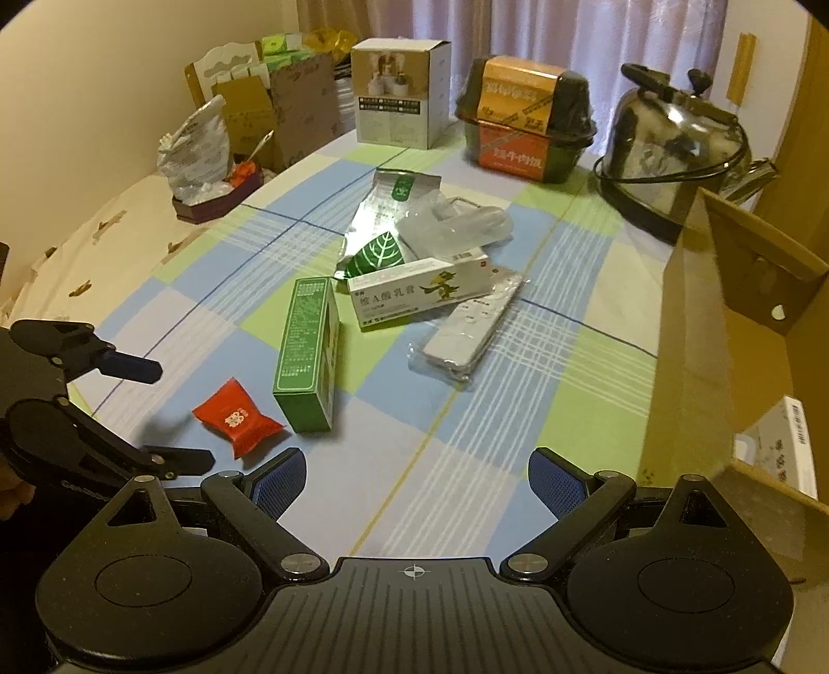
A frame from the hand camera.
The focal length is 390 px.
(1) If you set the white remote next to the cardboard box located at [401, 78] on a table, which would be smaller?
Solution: The white remote.
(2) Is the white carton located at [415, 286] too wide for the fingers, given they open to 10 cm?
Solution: No.
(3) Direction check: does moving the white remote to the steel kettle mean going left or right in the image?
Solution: Right.
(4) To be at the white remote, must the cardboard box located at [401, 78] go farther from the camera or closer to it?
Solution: Closer.
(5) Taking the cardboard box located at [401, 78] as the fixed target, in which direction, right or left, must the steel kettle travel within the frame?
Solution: Left.
